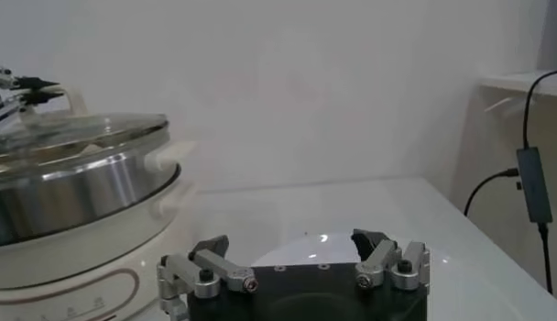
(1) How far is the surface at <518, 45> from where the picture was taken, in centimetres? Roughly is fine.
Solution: I'd estimate 62 cm.
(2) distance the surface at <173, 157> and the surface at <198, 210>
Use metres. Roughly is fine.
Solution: The distance is about 0.32 m.
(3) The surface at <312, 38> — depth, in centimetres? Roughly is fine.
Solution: Around 61 cm.
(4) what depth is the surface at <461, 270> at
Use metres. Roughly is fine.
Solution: 0.39 m or so.
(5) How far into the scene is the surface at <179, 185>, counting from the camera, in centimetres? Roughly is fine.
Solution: It's 41 cm away.
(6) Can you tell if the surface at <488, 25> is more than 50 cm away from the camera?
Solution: yes
